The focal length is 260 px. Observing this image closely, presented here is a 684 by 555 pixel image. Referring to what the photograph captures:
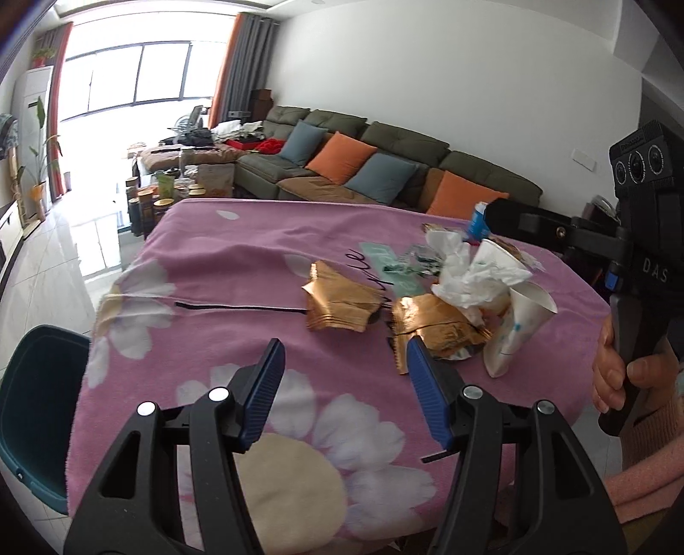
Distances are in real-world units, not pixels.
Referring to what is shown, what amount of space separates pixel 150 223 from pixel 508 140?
1953mm

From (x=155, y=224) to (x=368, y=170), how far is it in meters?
1.28

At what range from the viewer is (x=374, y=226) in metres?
0.39

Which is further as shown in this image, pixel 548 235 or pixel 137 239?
pixel 137 239

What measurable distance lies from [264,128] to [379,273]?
2768 millimetres

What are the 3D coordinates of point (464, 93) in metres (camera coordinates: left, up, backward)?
(-0.814, 1.250, -1.348)

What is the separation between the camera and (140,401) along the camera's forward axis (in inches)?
4.26

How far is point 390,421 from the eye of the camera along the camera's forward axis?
0.14m

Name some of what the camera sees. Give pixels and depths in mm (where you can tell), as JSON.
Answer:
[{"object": "pink flowered cloth", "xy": [240, 273], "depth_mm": 225}, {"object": "crushed paper cup", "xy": [517, 324], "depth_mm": 185}, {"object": "teal bin", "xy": [33, 405]}]

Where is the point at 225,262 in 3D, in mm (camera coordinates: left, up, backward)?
(110, 12, -225)

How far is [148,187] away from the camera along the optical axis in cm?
83.3

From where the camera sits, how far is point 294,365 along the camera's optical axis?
0.16 m

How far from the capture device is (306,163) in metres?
1.94

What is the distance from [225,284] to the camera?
0.21 metres

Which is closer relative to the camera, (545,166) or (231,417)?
(231,417)

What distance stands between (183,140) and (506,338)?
2.98 meters

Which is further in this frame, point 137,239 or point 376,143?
point 376,143

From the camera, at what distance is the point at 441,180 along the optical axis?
4.700 ft
